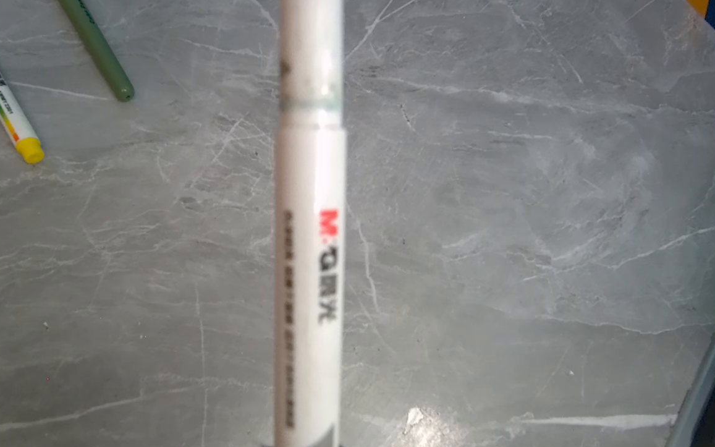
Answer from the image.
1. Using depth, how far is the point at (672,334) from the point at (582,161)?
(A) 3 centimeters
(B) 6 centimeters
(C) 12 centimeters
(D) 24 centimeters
C
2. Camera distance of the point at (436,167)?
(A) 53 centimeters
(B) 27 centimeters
B
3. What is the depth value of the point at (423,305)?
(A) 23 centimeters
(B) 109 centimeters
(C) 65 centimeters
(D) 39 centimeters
A
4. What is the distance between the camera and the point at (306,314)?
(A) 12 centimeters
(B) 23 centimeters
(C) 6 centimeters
C
